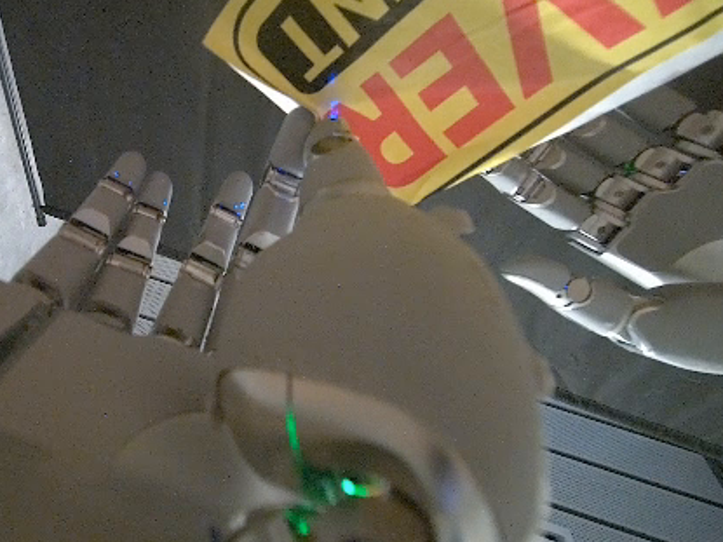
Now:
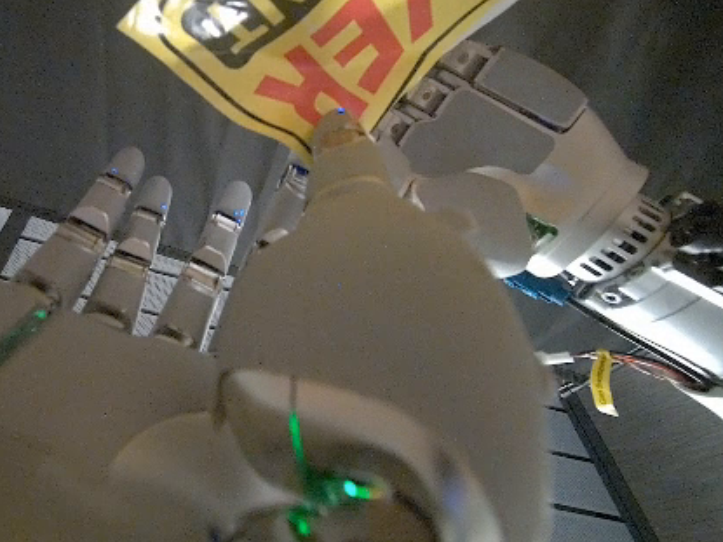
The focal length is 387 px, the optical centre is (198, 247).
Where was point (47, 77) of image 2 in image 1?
[155, 121]
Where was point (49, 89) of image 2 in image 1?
[156, 131]
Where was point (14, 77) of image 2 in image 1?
[127, 121]
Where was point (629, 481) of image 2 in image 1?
out of view
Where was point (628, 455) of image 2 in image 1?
out of view
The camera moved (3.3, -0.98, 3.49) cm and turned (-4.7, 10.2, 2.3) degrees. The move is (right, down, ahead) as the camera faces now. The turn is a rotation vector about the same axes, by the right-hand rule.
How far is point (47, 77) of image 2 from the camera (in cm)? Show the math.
Same point in image 1: (155, 121)
Lens distortion: small, but non-square pixels can throw off triangulation
Depth by eye ≈ 61.1 cm
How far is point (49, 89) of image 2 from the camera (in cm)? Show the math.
Same point in image 1: (156, 131)
Lens distortion: small, but non-square pixels can throw off triangulation
Depth by eye ≈ 62.6 cm
